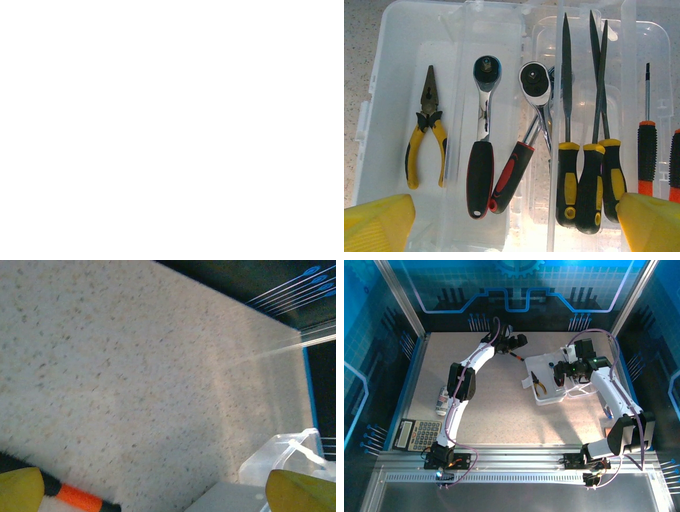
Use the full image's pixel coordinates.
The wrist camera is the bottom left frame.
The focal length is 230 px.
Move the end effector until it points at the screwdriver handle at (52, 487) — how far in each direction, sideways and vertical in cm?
left 6.2 cm, then down 3.8 cm
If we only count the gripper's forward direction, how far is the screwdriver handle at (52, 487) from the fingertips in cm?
2.9 cm
